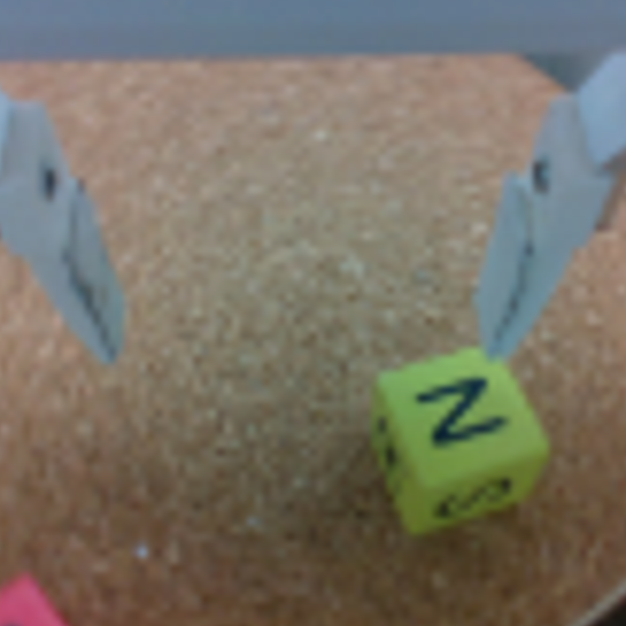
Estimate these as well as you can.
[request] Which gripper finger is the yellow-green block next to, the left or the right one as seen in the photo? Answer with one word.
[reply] Right
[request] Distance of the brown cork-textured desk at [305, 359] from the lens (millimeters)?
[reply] 259 mm
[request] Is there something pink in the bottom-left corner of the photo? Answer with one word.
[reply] Yes
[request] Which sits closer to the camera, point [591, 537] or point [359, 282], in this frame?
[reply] point [591, 537]
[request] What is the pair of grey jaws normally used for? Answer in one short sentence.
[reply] They are used to grip and pick up objects.
